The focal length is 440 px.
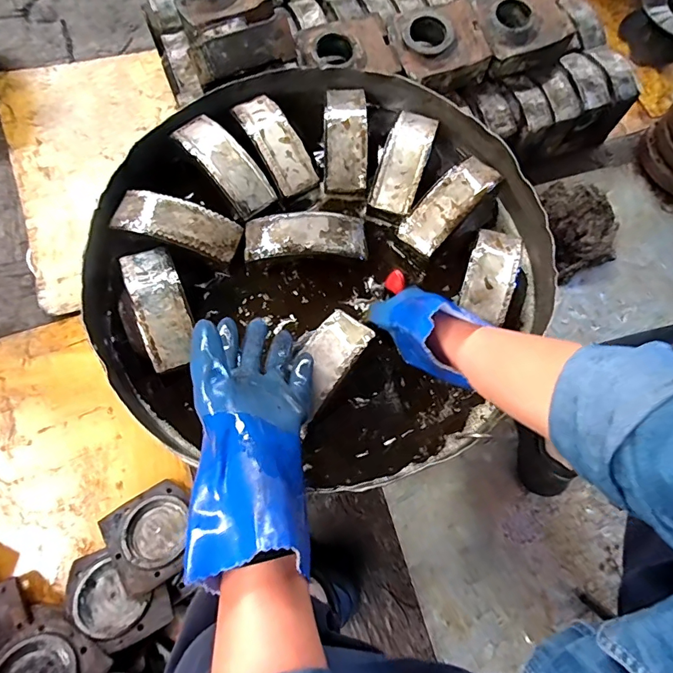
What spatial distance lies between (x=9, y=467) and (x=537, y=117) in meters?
1.320

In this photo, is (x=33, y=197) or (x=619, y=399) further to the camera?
(x=33, y=197)

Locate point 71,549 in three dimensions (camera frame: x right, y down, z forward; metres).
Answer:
(-0.527, 0.423, 0.873)

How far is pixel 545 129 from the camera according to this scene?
0.936 meters

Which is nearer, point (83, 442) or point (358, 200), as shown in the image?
point (358, 200)

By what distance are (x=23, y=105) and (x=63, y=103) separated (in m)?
0.099

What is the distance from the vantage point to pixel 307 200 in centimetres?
62.5

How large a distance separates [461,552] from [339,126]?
0.757m

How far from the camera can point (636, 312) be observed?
0.988 m

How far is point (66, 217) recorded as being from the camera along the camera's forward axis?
1.047 meters

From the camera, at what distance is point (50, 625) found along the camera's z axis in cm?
74.5

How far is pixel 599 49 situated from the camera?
3.223 ft

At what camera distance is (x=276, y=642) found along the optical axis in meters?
0.292

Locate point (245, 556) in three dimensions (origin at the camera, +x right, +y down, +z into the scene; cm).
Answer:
(-6.2, 14.8, 29.6)

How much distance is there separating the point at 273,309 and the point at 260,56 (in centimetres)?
54.8

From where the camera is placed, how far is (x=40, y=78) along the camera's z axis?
1.155 m

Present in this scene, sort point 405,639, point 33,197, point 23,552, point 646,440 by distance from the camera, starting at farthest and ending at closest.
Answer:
point 33,197
point 23,552
point 405,639
point 646,440

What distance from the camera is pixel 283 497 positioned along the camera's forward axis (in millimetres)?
324

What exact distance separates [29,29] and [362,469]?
1.543 metres

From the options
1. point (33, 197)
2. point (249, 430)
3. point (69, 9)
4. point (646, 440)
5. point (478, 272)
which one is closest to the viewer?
point (646, 440)

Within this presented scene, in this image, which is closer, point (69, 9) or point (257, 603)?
point (257, 603)

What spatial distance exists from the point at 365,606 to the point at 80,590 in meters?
0.510

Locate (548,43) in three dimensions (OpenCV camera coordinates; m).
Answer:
(0.439, -0.607, 0.904)
